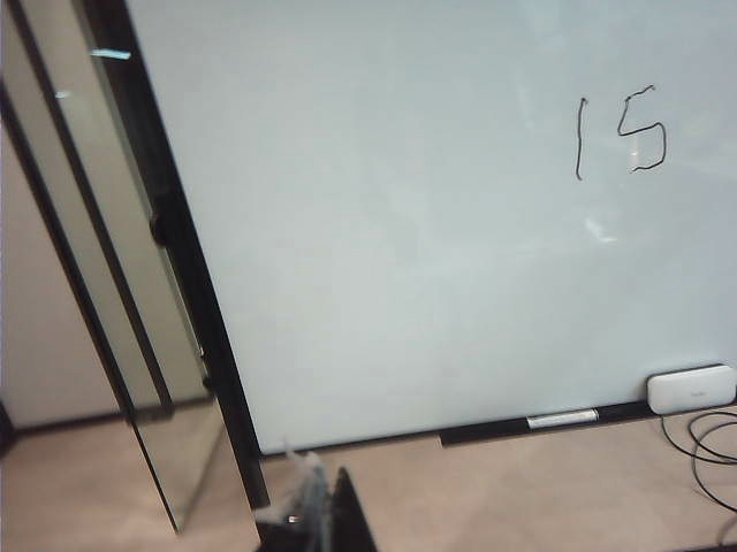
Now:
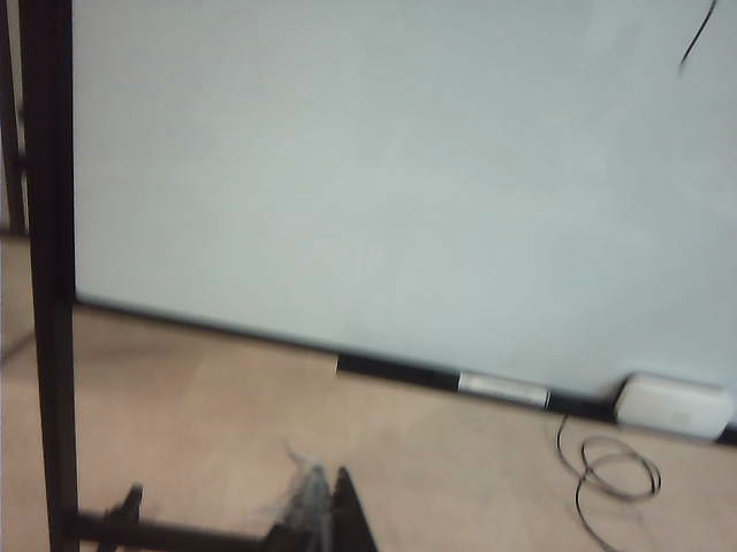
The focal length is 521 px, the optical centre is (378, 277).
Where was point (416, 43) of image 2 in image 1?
[414, 235]
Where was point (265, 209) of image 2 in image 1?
[360, 358]
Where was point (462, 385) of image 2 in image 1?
[533, 425]
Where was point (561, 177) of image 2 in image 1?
[536, 273]
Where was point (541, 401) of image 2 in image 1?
[593, 418]
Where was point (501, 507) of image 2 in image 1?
[631, 507]
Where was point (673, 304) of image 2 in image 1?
[653, 321]
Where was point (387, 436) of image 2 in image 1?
[510, 477]
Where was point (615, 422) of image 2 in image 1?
[653, 415]
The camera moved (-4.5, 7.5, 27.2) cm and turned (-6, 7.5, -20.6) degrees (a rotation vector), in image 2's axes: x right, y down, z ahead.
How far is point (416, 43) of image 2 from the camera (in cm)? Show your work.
Same point in image 1: (414, 235)
Lens distortion: small
Without the rotation = (414, 235) rotated by (6, -7.5, 20.6) degrees = (370, 184)
Parallax in y = 184 - 43 = 141 px
Pixels from centre = 184 - 277 = -93 px
Depth = (focal length · move down - pixels from centre · move ahead) / parallax = (521 · 7.5 - (-93) · 27.2) / 141 = (3907.5 - (-2529.6)) / 141 = 6437.1 / 141 = 45.7 cm
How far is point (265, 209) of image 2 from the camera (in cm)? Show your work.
Same point in image 1: (360, 358)
Lens distortion: small
Without the rotation = (360, 358) rotated by (6, -7.5, 20.6) degrees = (275, 281)
Parallax in y = 281 - 209 = 72 px
Pixels from centre = 281 - 277 = 4 px
Depth = (focal length · move down - pixels from centre · move ahead) / parallax = (521 · 7.5 - 4 · 27.2) / 72 = (3907.5 - 108.8) / 72 = 3798.7 / 72 = 52.8 cm
